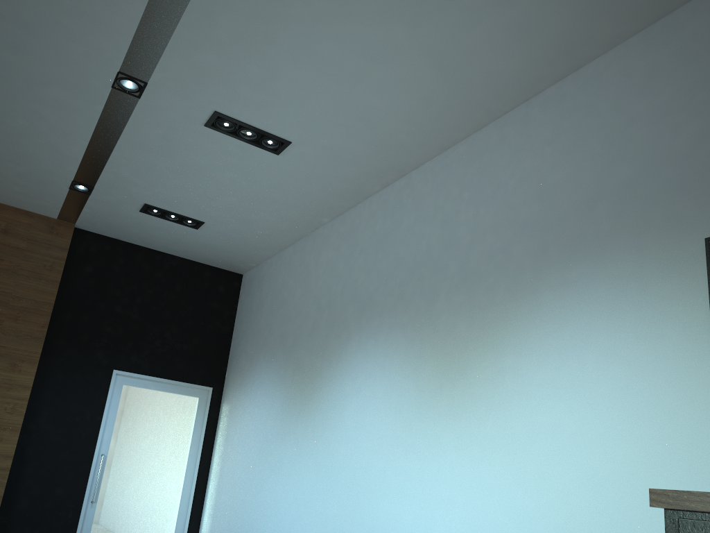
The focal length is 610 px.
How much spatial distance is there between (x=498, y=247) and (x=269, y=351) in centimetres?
352

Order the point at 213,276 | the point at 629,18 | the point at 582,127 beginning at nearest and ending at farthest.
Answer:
1. the point at 629,18
2. the point at 582,127
3. the point at 213,276

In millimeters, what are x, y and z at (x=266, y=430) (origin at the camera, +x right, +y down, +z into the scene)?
(-912, 1398, 6335)

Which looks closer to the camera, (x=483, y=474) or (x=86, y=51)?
(x=483, y=474)

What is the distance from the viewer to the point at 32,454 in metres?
6.50

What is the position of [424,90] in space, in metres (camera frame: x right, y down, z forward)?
(0.47, -1.37, 4.11)

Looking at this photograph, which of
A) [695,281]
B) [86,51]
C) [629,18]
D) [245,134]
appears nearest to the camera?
[695,281]

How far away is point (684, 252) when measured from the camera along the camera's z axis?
2.86 metres

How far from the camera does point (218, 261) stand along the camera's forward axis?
25.7ft

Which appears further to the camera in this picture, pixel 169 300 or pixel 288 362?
pixel 169 300

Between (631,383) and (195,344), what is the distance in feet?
19.0

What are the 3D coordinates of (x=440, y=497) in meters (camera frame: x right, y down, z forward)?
(0.54, 1.27, 3.85)

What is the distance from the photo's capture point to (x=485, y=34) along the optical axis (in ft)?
11.7

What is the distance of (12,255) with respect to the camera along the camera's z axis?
6.71 m

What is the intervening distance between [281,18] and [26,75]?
2097 mm

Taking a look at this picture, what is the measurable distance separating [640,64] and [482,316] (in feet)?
5.52

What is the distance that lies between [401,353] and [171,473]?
3992mm

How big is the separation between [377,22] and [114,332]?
5.10 meters

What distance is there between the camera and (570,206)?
11.6 ft

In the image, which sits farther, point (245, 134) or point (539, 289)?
point (245, 134)

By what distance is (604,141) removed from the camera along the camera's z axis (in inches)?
135

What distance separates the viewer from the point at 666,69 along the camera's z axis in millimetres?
3202

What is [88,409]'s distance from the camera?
6.88m
